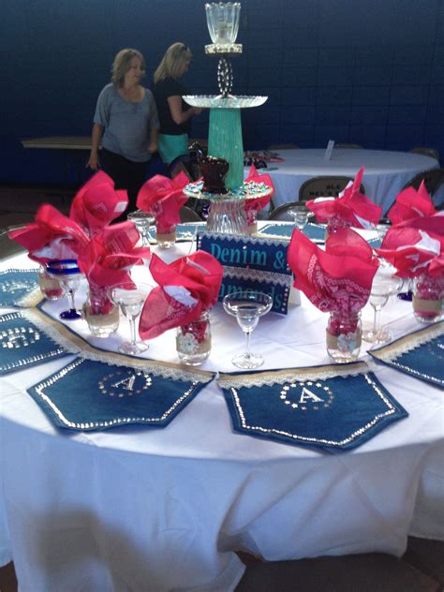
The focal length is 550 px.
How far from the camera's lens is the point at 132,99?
4.20 metres

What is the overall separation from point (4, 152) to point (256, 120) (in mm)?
3514

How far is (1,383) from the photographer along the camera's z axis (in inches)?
43.7

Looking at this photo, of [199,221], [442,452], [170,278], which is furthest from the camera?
[199,221]

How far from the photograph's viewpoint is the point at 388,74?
6.10m

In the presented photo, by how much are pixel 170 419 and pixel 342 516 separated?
1.11 ft

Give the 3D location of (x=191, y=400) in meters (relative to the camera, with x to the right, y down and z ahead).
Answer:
(-0.06, 0.20, 1.05)

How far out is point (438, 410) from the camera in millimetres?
1018

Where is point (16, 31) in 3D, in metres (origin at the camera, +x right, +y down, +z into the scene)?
(-2.60, -3.35, 7.00)

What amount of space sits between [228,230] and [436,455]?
100 centimetres

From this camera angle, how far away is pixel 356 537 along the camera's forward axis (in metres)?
0.98

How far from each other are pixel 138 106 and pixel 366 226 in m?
2.86

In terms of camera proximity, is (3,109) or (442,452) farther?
(3,109)

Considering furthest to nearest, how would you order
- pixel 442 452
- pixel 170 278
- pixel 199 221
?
pixel 199 221 → pixel 170 278 → pixel 442 452

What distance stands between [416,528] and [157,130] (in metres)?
3.96

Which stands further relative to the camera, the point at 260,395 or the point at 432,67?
the point at 432,67

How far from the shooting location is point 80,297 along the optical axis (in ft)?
5.08

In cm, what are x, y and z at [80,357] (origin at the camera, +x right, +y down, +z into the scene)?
(-31, 13, 122)

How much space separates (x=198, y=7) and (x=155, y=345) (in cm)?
613

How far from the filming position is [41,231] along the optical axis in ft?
4.75

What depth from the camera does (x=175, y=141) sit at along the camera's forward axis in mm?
4488

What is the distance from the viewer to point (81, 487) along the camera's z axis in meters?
0.95
